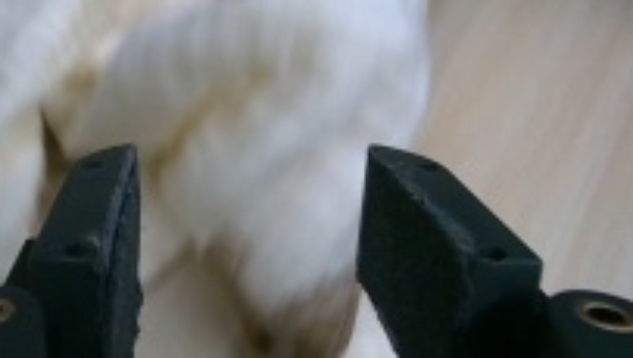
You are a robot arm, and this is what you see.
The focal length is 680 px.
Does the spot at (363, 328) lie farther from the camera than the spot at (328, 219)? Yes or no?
yes
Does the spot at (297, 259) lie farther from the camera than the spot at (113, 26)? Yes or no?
no
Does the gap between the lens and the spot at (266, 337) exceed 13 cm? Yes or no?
yes
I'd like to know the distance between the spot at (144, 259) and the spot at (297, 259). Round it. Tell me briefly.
About 4 cm.
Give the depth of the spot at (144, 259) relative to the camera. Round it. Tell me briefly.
I'd say 17 cm.
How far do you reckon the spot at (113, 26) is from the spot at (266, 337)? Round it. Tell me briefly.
Best guess: 11 cm.
